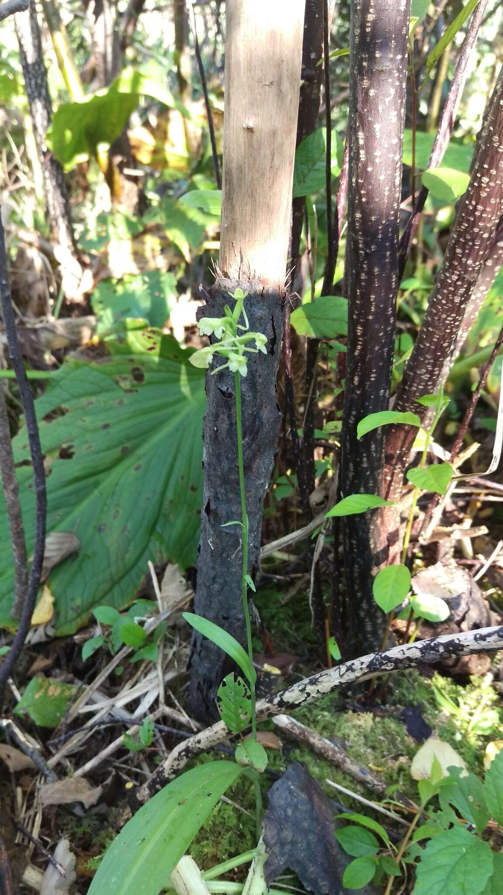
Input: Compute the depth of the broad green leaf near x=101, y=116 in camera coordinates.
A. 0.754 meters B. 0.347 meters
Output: A. 0.754 meters
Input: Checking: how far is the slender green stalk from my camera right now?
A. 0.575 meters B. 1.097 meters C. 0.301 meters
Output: C. 0.301 meters
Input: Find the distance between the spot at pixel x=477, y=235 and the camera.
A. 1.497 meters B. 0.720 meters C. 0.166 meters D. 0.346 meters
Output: D. 0.346 meters
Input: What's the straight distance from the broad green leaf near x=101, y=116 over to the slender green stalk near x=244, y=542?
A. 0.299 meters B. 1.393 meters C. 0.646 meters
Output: C. 0.646 meters
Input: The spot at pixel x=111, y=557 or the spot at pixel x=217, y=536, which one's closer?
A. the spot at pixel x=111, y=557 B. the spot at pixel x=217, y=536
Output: B. the spot at pixel x=217, y=536
